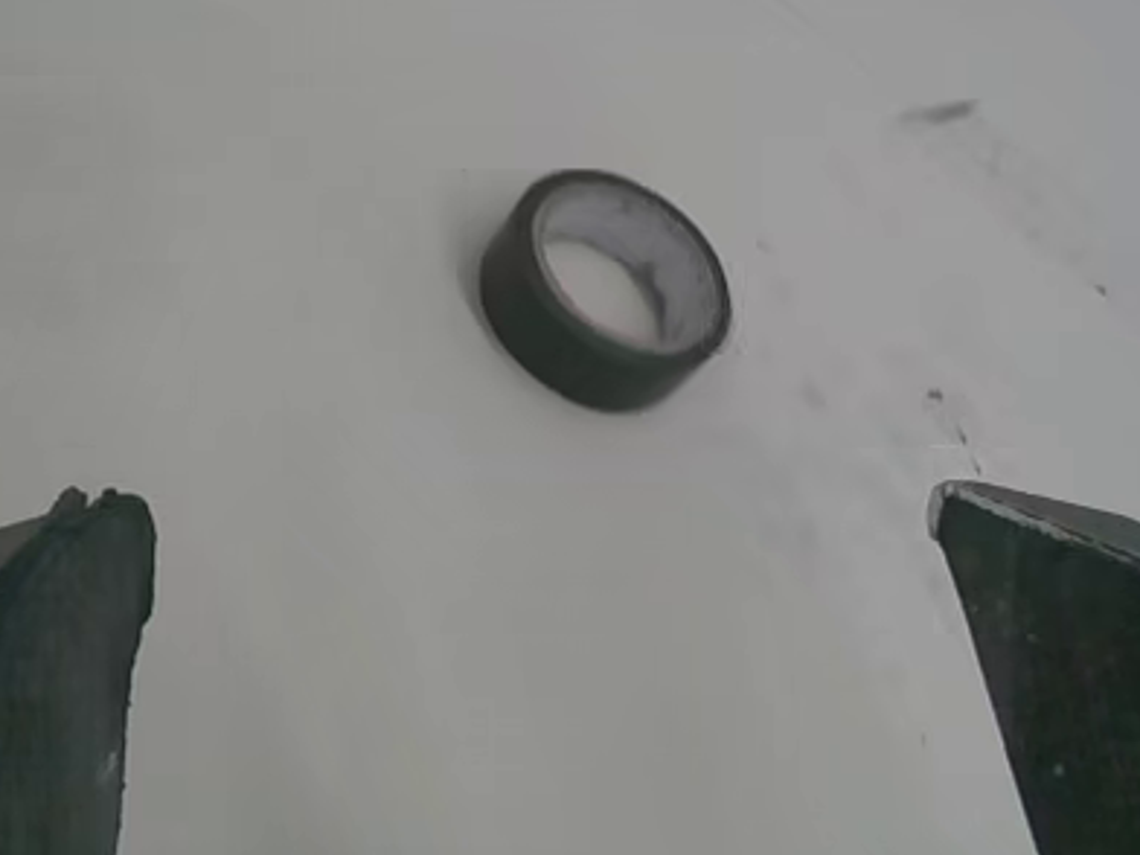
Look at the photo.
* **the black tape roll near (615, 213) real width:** 4.6 cm
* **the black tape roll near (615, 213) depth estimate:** 24.1 cm
